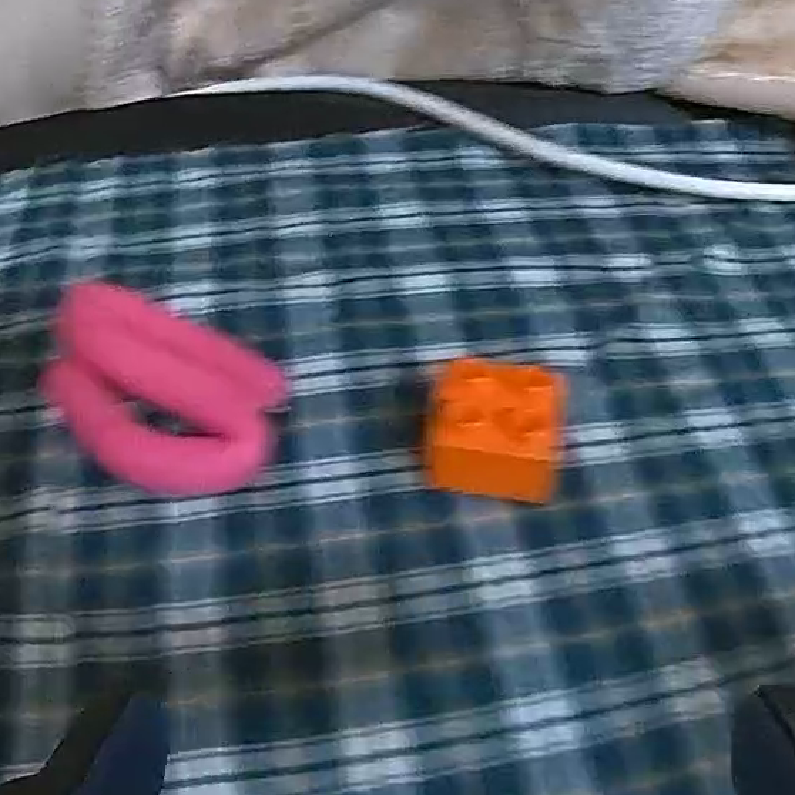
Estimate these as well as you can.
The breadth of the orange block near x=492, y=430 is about 3.4 cm.
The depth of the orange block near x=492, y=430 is 22.2 cm.
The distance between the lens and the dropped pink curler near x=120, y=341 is 22.9 cm.
